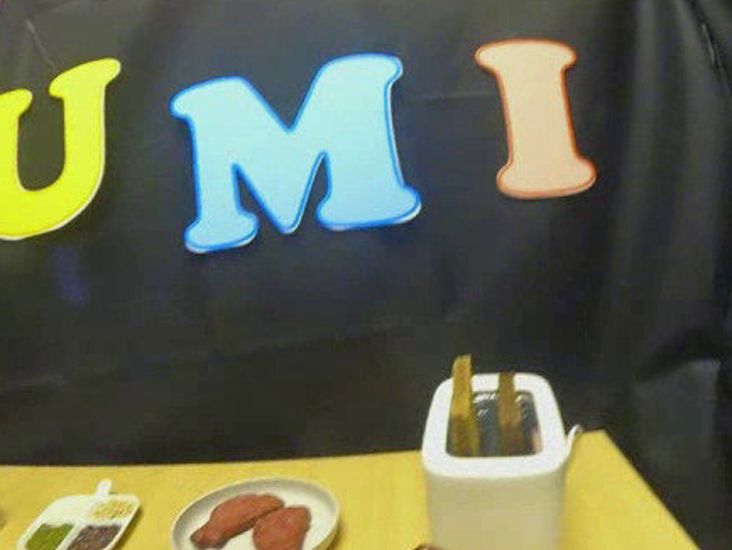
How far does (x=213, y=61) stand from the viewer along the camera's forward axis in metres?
0.783

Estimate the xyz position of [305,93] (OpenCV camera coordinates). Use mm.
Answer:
(-96, -318, 791)

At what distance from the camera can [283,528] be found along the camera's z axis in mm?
525

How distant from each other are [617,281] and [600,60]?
0.447 meters

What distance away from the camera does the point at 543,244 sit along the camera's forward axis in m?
0.820

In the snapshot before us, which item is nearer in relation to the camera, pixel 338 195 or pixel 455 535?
pixel 455 535

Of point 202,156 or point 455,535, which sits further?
point 202,156

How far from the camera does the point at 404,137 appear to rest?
801 mm

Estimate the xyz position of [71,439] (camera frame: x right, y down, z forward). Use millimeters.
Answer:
(-521, 292, 806)

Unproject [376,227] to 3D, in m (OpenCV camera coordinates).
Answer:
(0.014, -0.080, 0.804)

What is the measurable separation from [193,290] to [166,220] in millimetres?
129

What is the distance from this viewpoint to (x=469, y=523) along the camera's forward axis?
1.297ft

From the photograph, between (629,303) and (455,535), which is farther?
(629,303)

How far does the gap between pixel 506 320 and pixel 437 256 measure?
15.7cm

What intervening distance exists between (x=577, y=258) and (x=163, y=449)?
2.501 feet

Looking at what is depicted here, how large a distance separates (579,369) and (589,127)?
462mm

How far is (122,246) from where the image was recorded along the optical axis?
792 mm

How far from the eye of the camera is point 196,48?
781 mm

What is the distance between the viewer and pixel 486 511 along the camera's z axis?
0.390 m

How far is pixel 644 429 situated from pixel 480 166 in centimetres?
58.0

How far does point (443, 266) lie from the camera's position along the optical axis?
81.1 cm
